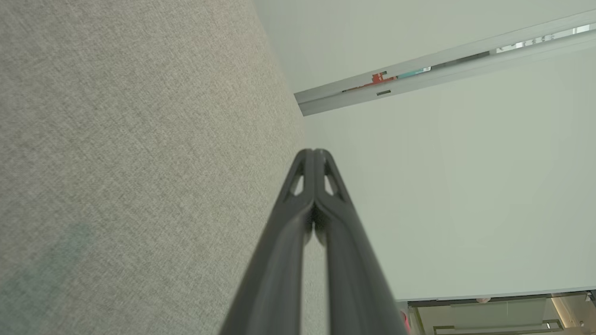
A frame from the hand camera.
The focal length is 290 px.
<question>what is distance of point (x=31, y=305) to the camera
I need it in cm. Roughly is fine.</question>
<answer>12cm</answer>
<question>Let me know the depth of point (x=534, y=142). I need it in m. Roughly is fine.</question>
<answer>0.74m</answer>
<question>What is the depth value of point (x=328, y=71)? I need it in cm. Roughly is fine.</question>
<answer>71cm</answer>
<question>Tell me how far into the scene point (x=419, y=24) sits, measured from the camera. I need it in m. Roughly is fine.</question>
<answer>0.60m</answer>
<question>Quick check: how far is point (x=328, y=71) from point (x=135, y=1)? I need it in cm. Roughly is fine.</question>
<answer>58cm</answer>
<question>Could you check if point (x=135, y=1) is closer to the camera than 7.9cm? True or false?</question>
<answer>false</answer>
